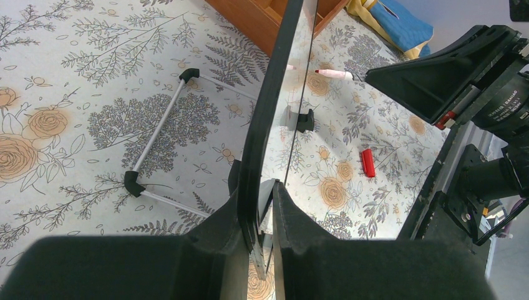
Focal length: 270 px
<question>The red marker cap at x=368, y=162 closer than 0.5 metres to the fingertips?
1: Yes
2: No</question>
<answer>1</answer>
